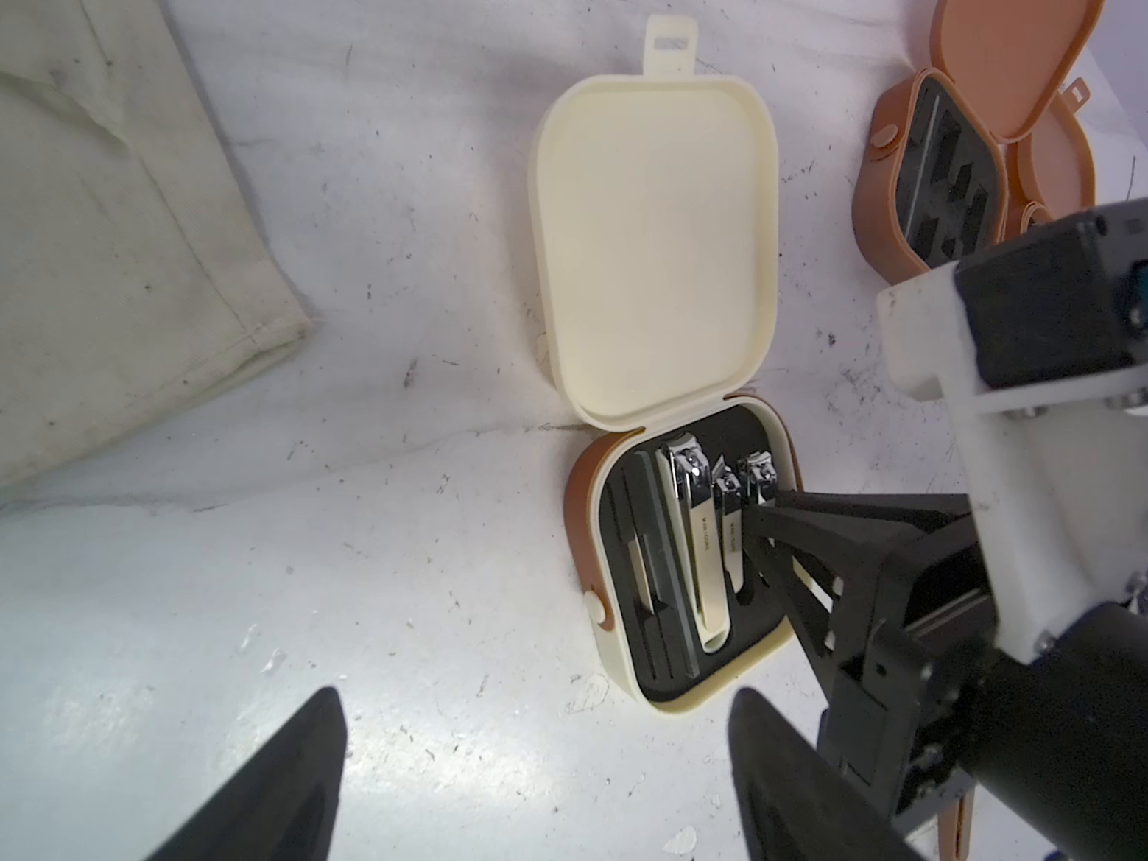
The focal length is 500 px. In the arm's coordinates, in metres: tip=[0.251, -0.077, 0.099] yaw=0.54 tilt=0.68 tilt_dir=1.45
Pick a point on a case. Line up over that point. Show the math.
Case: pixel (655, 182)
Spot straight below the gripper: (435, 604)
Offset right in the image ≈ 0.069 m
Offset up in the image ≈ 0.139 m
Image right, in the arm's axes = (cos(yaw), sin(yaw)) = (cos(0.54), sin(0.54)) = (0.858, 0.514)
Image up, in the arm's axes = (-sin(yaw), cos(yaw)) = (-0.514, 0.858)
Move = offset right · image right + offset up · image up = 0.069 · (0.858, 0.514) + 0.139 · (-0.514, 0.858) = (-0.012, 0.155) m
New position = tip + move = (0.251, -0.077) + (-0.012, 0.155) = (0.239, 0.078) m
Distance to move = √((-0.012)² + 0.155²) = 0.155 m
Lined up to begin with (within 0.02 m)? 0.155 ≥ 0.02, so no
